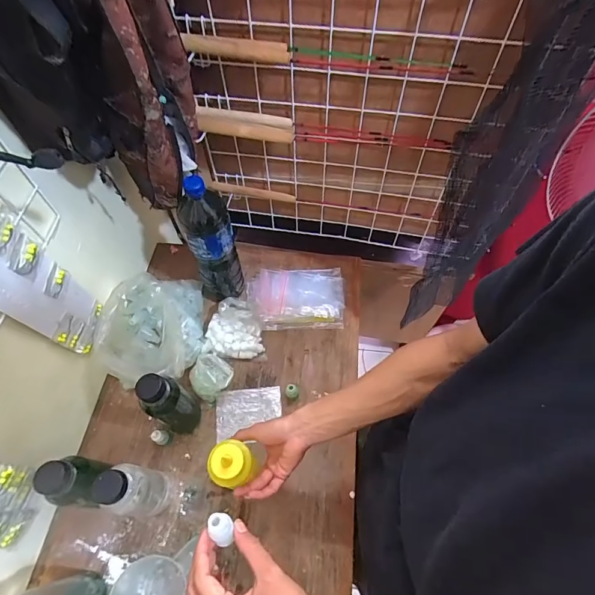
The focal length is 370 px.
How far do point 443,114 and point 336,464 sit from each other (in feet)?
1.997

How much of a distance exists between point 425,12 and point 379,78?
4.06 inches

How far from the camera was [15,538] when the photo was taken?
0.513 m

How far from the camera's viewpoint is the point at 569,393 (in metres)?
0.233

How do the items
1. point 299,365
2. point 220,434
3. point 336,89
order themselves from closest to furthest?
1. point 336,89
2. point 220,434
3. point 299,365

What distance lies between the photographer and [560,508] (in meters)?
0.222

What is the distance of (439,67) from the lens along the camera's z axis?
53.4 cm

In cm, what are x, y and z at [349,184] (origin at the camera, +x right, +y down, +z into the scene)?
(10.7, -23.2, 76.5)

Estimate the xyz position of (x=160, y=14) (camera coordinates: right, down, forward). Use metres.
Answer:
(-0.163, -0.338, 0.443)

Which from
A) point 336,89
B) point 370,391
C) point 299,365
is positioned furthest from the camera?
point 299,365

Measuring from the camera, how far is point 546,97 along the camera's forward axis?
538mm

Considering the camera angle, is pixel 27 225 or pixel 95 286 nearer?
pixel 27 225

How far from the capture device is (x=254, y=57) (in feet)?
1.806

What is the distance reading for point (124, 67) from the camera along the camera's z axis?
0.440m

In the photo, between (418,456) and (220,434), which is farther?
(220,434)

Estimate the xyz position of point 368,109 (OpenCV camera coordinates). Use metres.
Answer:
(0.119, -0.315, 0.623)

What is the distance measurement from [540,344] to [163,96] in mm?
547

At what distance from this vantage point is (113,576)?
22.44 inches

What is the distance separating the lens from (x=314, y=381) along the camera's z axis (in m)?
0.734

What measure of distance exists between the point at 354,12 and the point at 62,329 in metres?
0.623

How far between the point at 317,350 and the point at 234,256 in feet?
0.831

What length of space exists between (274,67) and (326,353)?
1.686ft

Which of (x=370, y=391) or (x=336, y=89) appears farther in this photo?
(x=336, y=89)
